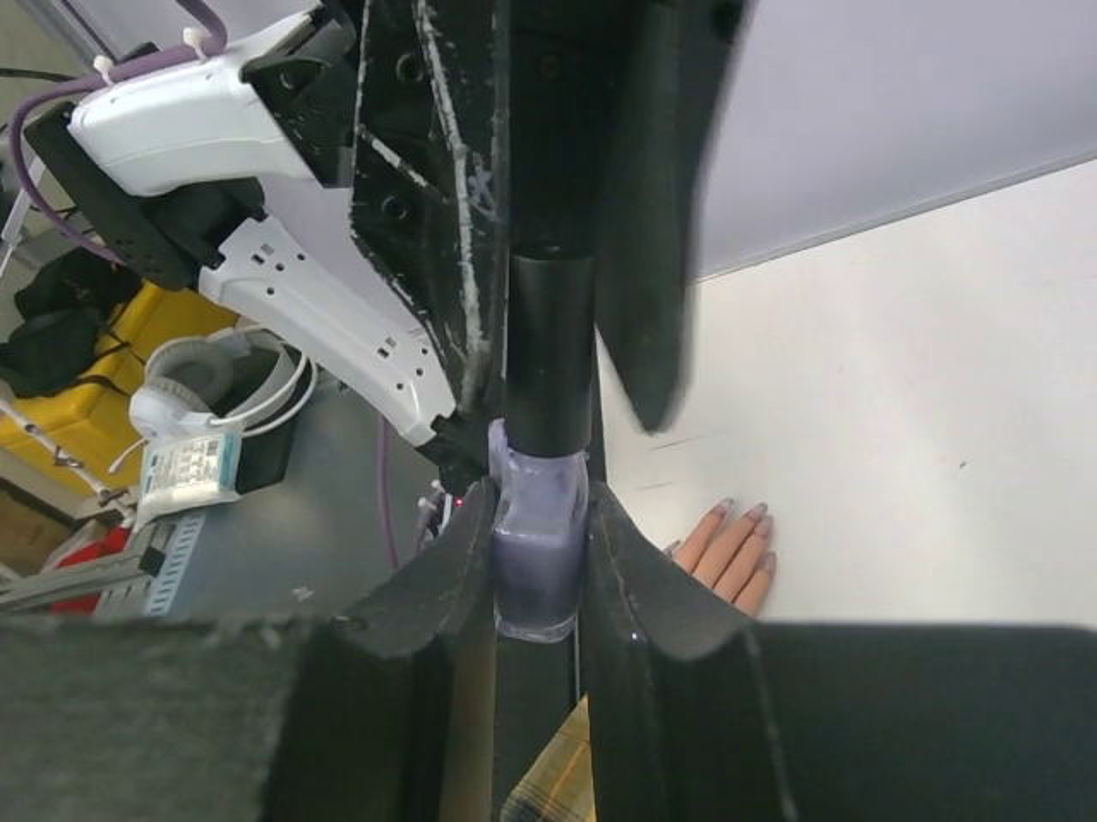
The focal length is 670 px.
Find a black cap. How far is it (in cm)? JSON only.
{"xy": [551, 298], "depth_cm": 10.3}
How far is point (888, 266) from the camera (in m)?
0.633
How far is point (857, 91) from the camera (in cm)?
65.0
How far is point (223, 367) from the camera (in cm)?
87.5
